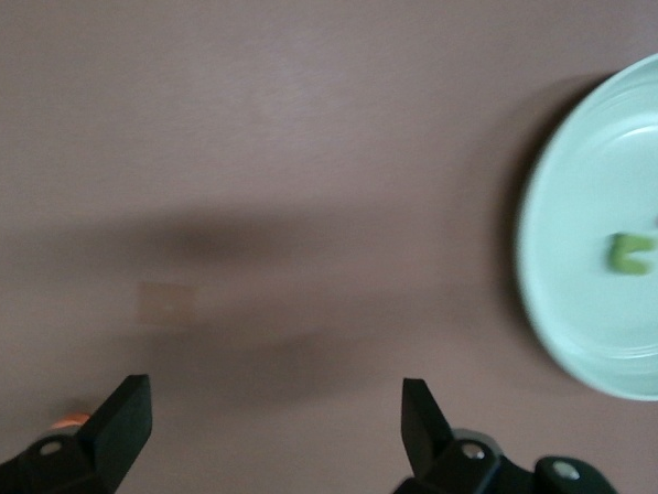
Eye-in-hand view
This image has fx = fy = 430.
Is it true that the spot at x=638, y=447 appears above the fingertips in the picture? No.
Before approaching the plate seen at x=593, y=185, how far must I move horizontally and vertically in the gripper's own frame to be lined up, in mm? Move the gripper 178 millimetres to the right and 76 millimetres up.
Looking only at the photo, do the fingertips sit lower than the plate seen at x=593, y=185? Yes.
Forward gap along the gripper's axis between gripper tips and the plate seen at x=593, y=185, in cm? About 9.1 centimetres along the axis.
